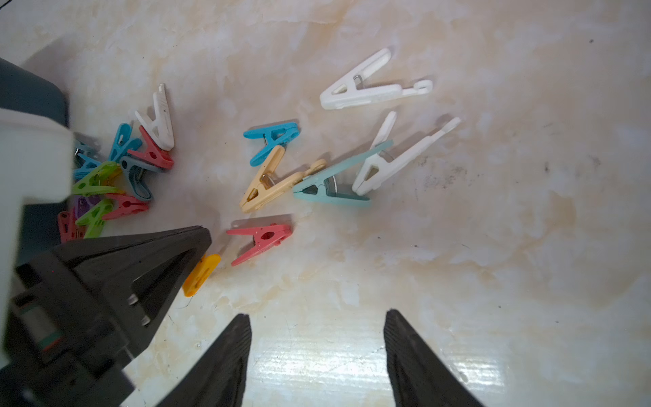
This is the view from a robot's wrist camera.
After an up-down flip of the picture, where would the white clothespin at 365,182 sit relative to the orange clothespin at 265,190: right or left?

Right.

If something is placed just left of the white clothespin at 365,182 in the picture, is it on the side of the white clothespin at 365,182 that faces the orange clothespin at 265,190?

Yes.

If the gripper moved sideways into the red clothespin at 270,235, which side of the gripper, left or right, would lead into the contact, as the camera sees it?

Left.

